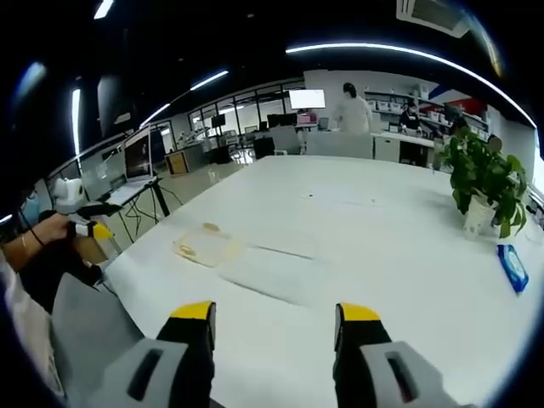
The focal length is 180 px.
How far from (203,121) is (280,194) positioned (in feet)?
18.925

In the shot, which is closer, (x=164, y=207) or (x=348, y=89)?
(x=164, y=207)

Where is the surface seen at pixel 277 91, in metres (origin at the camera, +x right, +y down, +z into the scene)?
(0.131, -3.953, 4.557)

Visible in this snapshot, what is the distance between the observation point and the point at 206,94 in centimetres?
453.0

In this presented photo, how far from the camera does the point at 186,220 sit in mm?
576

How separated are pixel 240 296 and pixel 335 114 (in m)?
2.554

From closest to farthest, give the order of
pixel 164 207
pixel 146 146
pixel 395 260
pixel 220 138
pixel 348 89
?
1. pixel 395 260
2. pixel 146 146
3. pixel 164 207
4. pixel 348 89
5. pixel 220 138

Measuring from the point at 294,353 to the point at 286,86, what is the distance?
19.684 feet

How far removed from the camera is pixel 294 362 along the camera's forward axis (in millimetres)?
184

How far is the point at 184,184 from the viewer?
3.650 m

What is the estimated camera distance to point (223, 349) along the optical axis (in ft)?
0.685

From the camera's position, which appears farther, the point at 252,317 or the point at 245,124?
the point at 245,124

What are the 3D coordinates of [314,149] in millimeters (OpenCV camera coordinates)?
(274, -464, 1120)

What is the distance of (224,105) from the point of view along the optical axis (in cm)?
492.0

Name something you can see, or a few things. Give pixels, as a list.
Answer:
- potted plant (486,183)

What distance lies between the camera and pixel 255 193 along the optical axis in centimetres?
68.2

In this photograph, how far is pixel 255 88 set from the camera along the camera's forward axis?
4.578 m

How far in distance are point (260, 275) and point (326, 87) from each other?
5.342 meters
